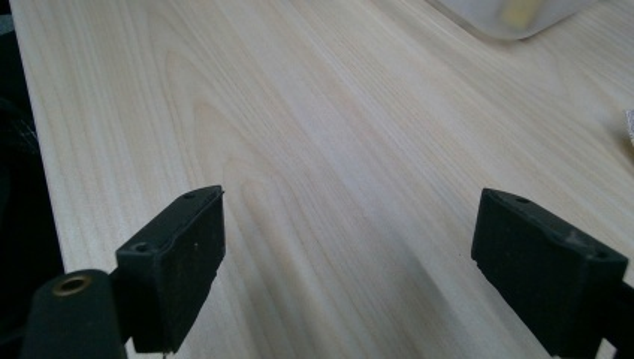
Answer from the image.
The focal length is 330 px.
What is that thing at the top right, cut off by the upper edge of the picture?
It's a pale, translucent container with something yellowish showing in it.
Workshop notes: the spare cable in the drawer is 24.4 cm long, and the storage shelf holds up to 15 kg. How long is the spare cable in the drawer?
24.4 cm
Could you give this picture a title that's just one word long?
Woodgrain
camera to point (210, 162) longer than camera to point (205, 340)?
Yes
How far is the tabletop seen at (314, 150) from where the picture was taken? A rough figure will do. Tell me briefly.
14 centimeters, roughly.
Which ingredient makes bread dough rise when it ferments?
Yeast
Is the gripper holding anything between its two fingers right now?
No, nothing
